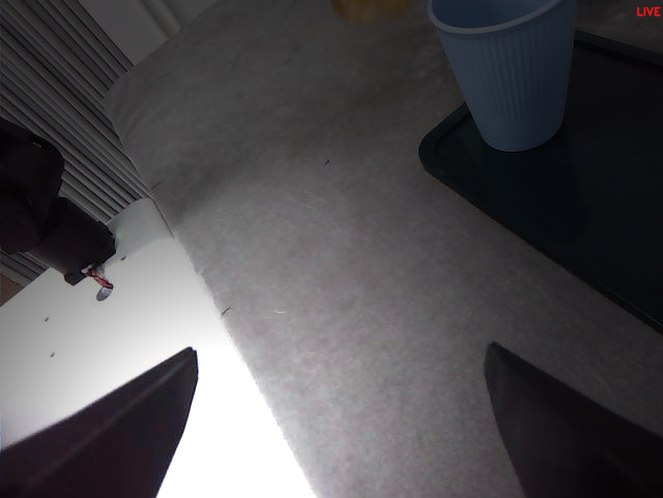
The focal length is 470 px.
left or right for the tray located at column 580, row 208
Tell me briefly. From what I can see, right.
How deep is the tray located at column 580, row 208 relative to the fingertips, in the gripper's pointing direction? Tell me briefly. 17.0 cm forward.
